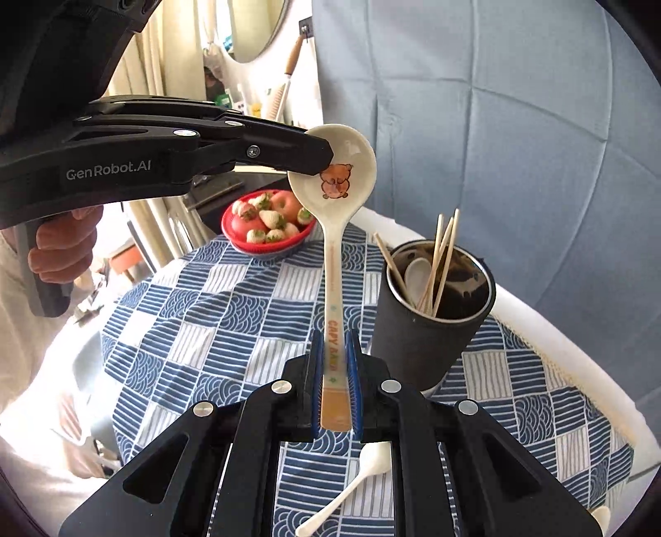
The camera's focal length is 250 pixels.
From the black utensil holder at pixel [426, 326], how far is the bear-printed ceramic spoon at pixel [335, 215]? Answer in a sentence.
Measured point to point, the black utensil holder at pixel [426, 326] and the bear-printed ceramic spoon at pixel [335, 215] are 11 centimetres apart.

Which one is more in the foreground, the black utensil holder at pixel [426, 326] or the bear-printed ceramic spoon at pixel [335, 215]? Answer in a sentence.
Of the two, the black utensil holder at pixel [426, 326] and the bear-printed ceramic spoon at pixel [335, 215], the one nearest the camera is the bear-printed ceramic spoon.

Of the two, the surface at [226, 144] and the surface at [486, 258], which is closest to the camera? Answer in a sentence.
Measured from the camera, the closer of the surface at [226, 144] and the surface at [486, 258] is the surface at [226, 144].

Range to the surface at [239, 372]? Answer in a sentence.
The estimated depth of the surface at [239, 372] from the camera is 31 centimetres.

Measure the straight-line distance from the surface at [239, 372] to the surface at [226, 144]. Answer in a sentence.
Between the surface at [239, 372] and the surface at [226, 144], the distance is 31 centimetres.

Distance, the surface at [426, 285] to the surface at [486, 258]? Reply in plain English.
Straight-line distance, the surface at [426, 285] to the surface at [486, 258]: 23 centimetres.

